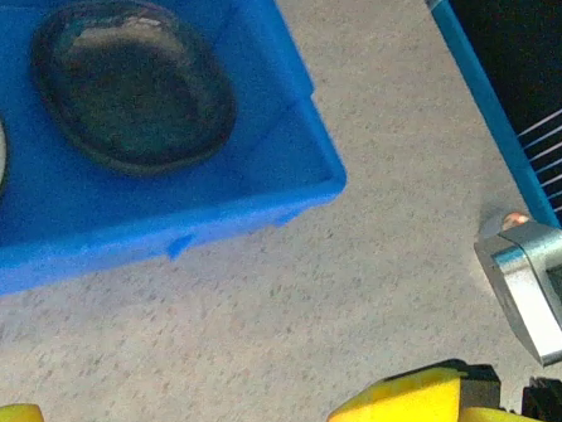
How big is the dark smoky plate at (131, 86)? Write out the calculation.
Actual size: about 14.4 cm
Edge pixels: (90, 0), (174, 168)
Size in the image = sqrt((174 - 90)^2 + (168 - 0)^2) = 188 px
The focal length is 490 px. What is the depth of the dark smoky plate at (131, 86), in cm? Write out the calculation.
Depth = focal length * actual size / size in the image = 490 * 14.4 / 188 = 37.5 cm
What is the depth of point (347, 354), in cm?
40.4
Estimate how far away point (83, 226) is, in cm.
33.7
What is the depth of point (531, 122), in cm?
63.7
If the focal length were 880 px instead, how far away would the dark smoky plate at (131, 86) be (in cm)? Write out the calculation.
Depth = focal length * actual size / size in the image = 880 * 14.4 / 188 = 67.4 cm
